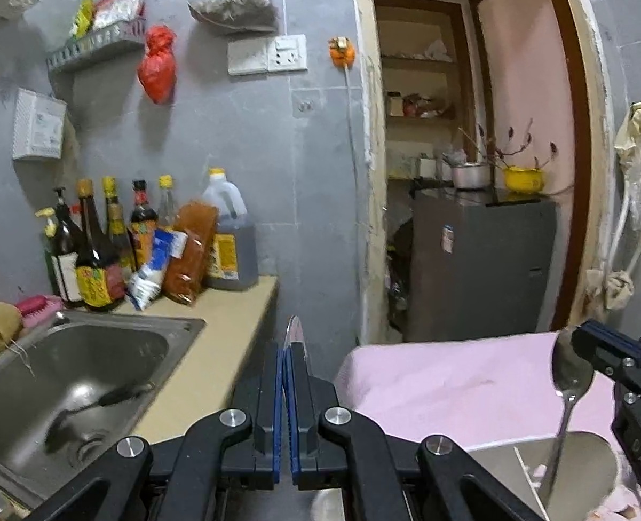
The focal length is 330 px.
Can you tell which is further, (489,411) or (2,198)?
(2,198)

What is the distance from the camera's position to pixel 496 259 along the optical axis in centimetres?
113.2

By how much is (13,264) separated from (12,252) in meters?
0.026

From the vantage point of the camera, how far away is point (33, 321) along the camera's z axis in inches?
18.35

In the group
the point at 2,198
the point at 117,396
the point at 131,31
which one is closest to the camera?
the point at 117,396

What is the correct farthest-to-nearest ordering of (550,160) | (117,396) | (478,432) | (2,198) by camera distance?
(550,160)
(2,198)
(117,396)
(478,432)

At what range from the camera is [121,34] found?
1.591 ft

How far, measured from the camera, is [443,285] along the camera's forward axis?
4.131 ft

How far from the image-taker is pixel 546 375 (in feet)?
1.207

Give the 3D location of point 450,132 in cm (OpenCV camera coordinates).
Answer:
(86.6, -82.5, 191.5)

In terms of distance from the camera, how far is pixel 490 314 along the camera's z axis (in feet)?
3.973

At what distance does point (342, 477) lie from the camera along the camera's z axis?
0.215 feet

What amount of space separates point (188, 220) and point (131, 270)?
0.189m

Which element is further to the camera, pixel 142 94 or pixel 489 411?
pixel 142 94

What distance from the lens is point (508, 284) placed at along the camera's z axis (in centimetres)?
116.7

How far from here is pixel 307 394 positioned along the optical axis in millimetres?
89

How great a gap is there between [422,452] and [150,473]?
6.2 cm

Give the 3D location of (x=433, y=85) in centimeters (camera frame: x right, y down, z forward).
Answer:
(76.2, -112.7, 183.0)

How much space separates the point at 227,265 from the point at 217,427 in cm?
59.7

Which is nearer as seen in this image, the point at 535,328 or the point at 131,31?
the point at 131,31

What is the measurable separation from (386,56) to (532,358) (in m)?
1.931

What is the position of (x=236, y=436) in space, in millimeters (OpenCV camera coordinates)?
(-20, 44, 71)

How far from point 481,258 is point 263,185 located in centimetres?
86.1
